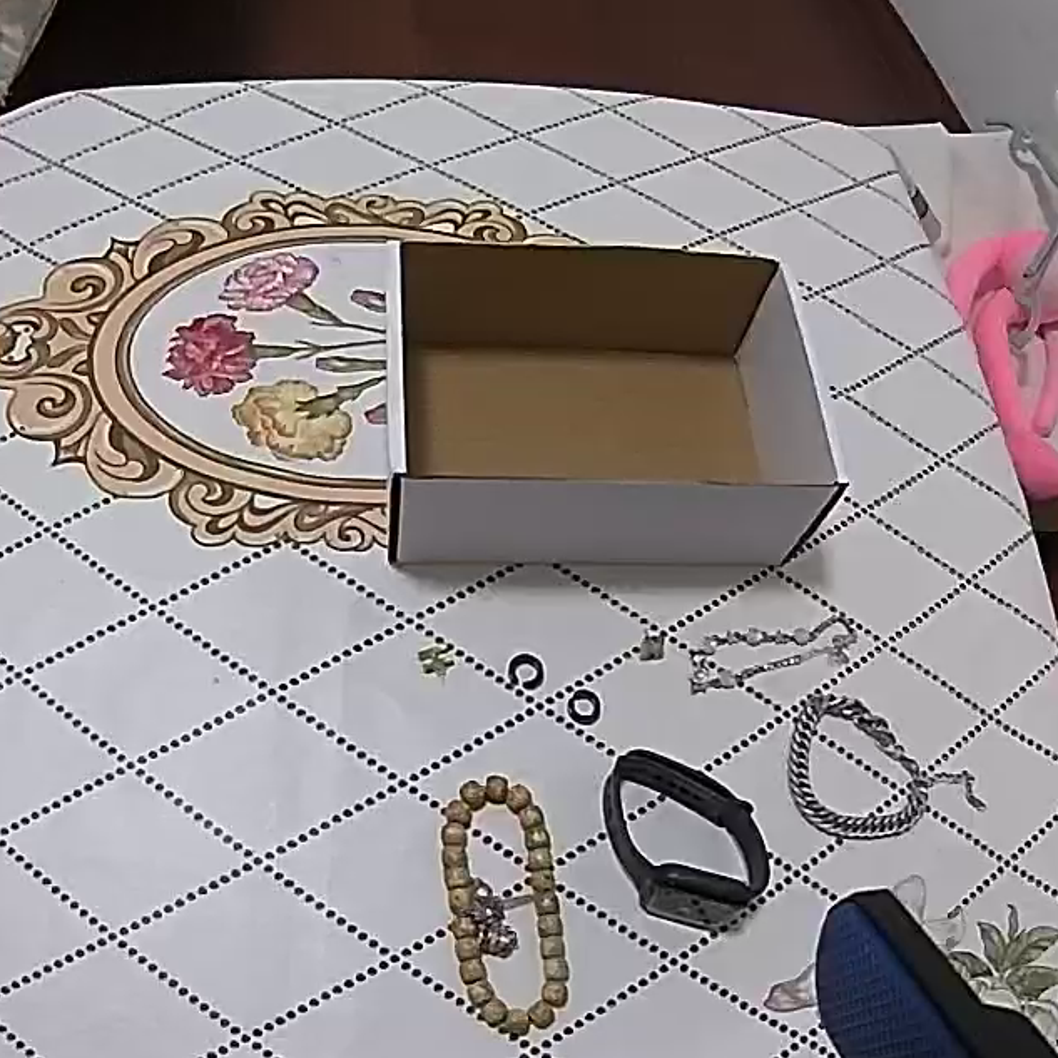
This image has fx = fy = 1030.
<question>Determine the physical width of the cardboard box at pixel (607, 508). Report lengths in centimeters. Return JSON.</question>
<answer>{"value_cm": 18.8}</answer>
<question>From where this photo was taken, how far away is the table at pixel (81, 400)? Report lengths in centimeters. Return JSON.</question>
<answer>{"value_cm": 46.4}</answer>
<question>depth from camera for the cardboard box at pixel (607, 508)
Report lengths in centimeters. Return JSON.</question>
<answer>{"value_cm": 39.0}</answer>
